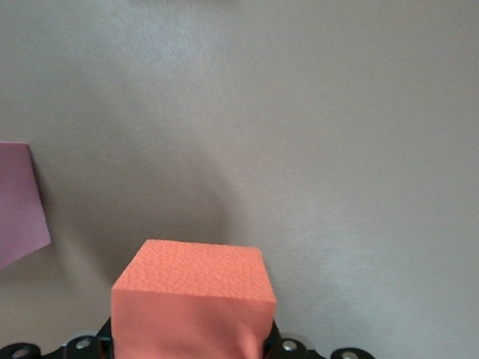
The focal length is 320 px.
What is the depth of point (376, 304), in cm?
20.6
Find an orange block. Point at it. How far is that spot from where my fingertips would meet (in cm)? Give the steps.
Where the fingertips would meet: pixel (194, 325), depth ≈ 16.4 cm
Orange block: pixel (192, 308), depth ≈ 11.6 cm
Forward = object depth − fingertip depth = 11.6 − 16.4 = -4.8 cm
Right of the fingertips ≈ 0.2 cm
Down from the fingertips ≈ -2.4 cm
Total distance = √(forward² + right² + down²) = √((-4.8)² + 0.2² + (-2.4)²) = 5.4 cm
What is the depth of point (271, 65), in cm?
18.4
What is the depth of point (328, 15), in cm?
18.0
